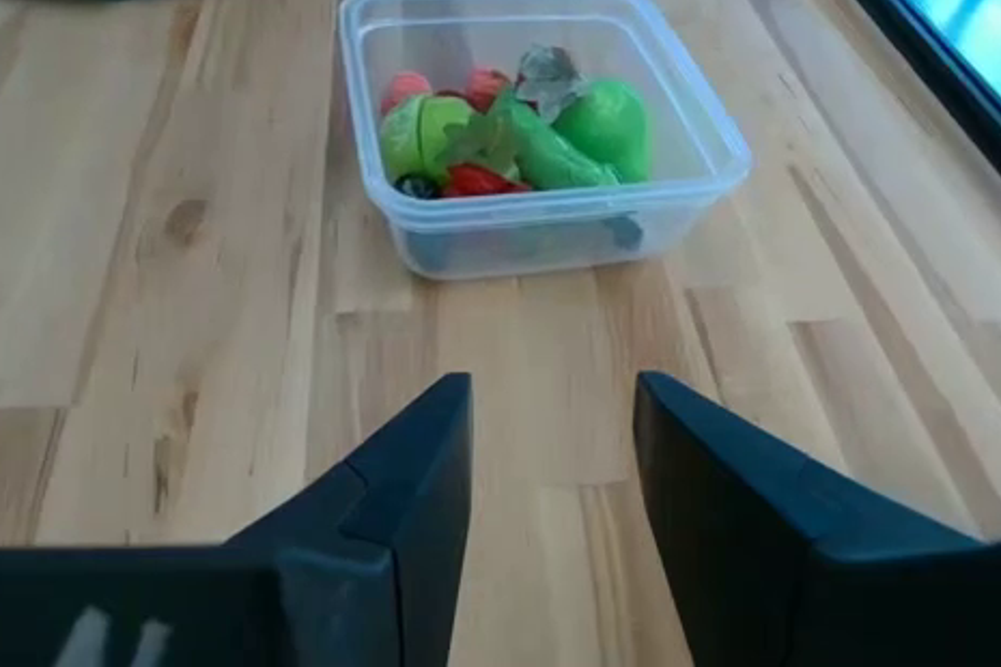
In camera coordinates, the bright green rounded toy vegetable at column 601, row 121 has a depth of 349 mm.
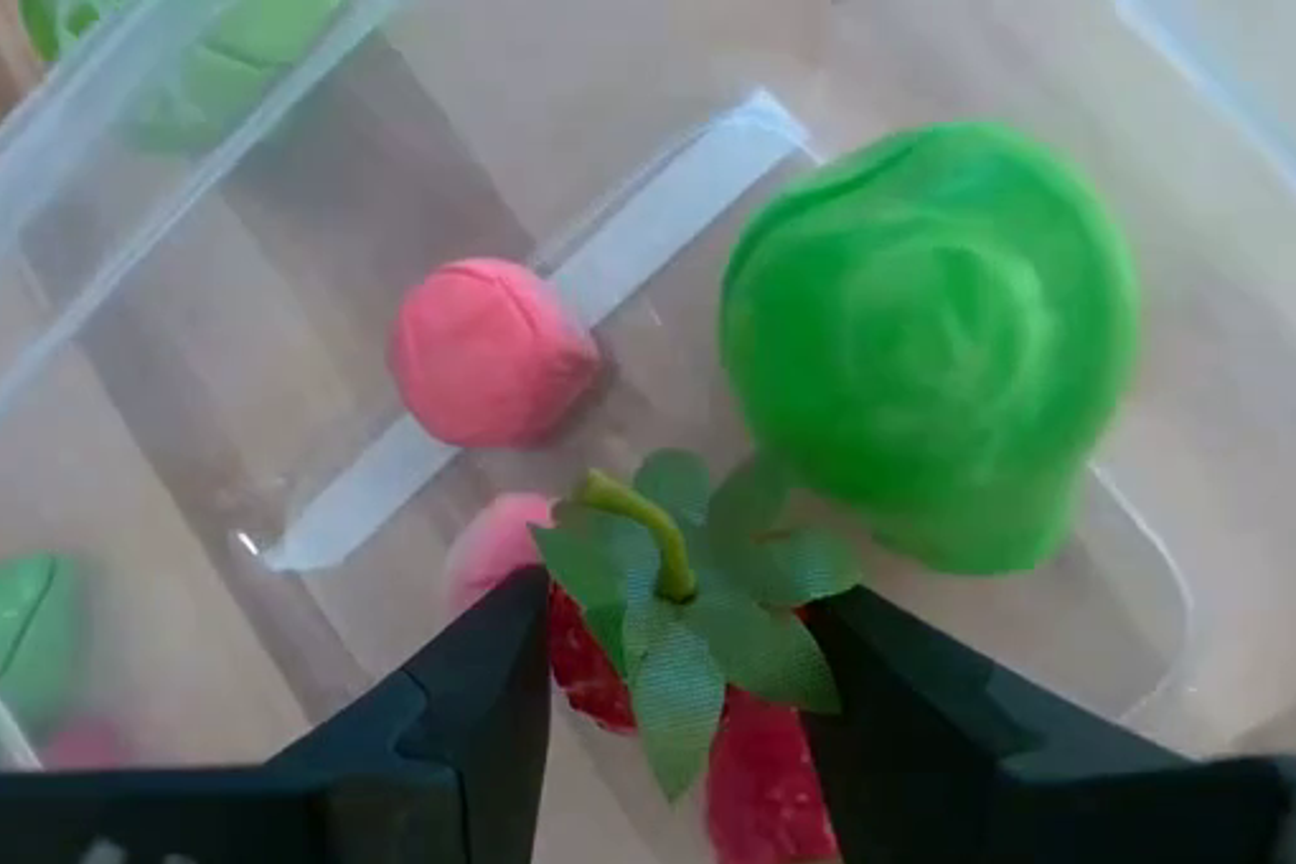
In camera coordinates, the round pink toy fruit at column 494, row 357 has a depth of 119 mm.
